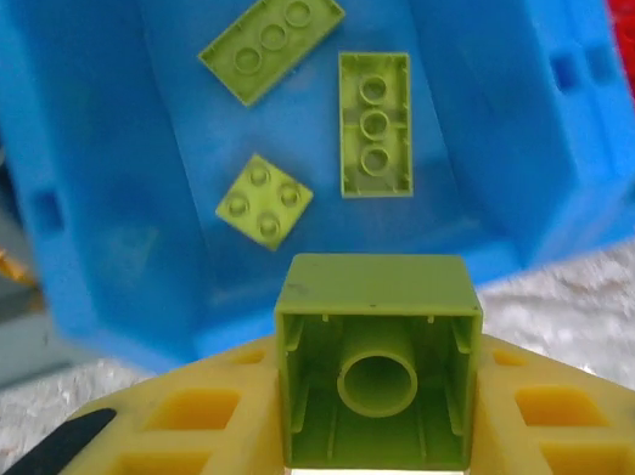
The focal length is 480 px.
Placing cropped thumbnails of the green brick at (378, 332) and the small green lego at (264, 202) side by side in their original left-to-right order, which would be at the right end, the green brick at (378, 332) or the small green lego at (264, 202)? the green brick
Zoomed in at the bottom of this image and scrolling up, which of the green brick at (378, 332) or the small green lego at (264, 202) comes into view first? the green brick
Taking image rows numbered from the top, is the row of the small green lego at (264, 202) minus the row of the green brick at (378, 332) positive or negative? negative
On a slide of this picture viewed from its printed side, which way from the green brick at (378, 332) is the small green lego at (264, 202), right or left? left
